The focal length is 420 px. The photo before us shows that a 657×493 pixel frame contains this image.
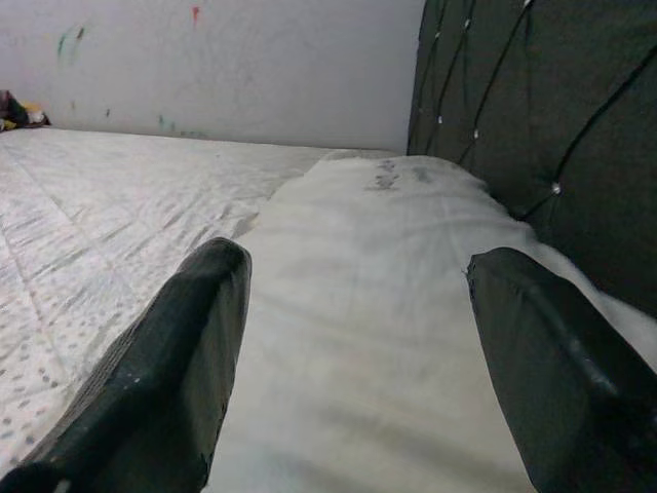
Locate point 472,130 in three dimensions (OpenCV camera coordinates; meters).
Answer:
(0.231, -0.178, 0.669)

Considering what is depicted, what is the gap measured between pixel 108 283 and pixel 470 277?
1.681 feet

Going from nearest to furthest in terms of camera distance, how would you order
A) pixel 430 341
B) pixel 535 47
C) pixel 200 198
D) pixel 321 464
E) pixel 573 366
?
pixel 573 366
pixel 321 464
pixel 430 341
pixel 535 47
pixel 200 198

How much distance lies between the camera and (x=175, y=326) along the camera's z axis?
6.3cm

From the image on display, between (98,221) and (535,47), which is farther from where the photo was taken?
(98,221)

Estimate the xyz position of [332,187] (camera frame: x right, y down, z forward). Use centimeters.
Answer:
(0.3, -5.2, 39.6)

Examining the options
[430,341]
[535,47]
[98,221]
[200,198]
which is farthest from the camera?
[200,198]

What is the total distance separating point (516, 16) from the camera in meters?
0.529

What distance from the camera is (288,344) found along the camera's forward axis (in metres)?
0.224

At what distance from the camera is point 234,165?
3.602 ft

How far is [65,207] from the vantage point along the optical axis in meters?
0.746

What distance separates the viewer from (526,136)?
47.5 centimetres

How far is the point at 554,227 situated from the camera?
1.314 ft

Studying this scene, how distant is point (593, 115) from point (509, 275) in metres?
0.340

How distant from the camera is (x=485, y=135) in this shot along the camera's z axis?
611 mm

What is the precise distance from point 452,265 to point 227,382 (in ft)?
0.678

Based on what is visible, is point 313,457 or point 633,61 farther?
point 633,61

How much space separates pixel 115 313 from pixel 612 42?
1.753 feet

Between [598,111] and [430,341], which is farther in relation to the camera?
[598,111]

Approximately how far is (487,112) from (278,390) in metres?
0.550

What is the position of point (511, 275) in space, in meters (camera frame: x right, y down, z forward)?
(0.037, 0.007, 0.084)

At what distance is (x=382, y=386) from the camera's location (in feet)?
0.601

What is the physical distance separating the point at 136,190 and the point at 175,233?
0.253 metres
